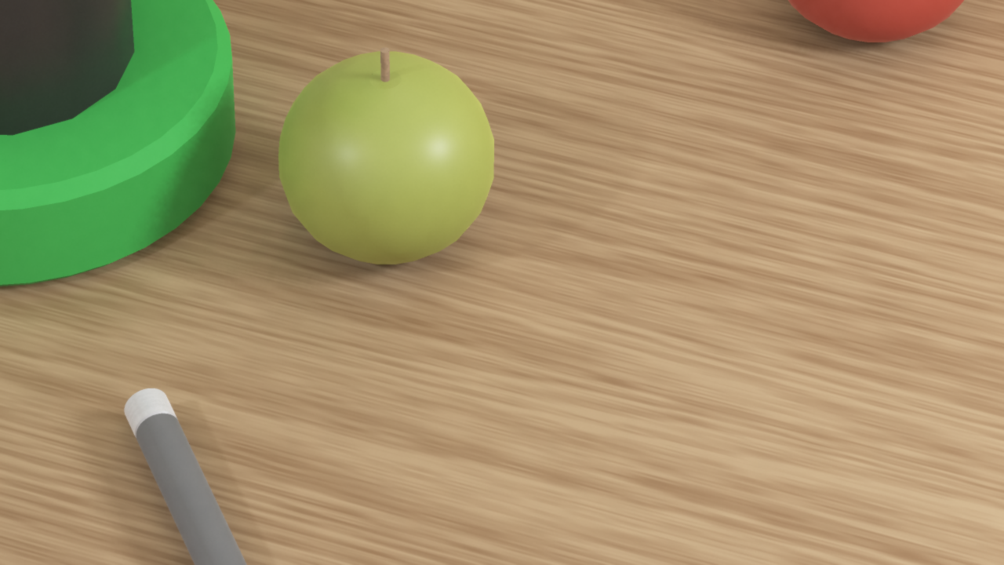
The range from the camera to the spot at pixel (61, 103) is 116.5cm.
In camera coordinates, the spot at pixel (529, 213) has a depth of 119.4cm.
In this image, the depth of the spot at pixel (129, 52) is roughly 118.8cm.
Looking through the camera, the spot at pixel (929, 219) is about 119.3cm away.
The real-world distance between the spot at pixel (929, 219) and the spot at pixel (134, 164) is approximately 22.9cm.
A string stretched from the spot at pixel (529, 213) to the spot at pixel (129, 52) would measure 12.4cm.
The estimated depth of the spot at pixel (780, 535) from the camera is 109.4cm.
The real-world distance between the spot at pixel (61, 103) and the spot at pixel (780, 535) is approximately 24.0cm.
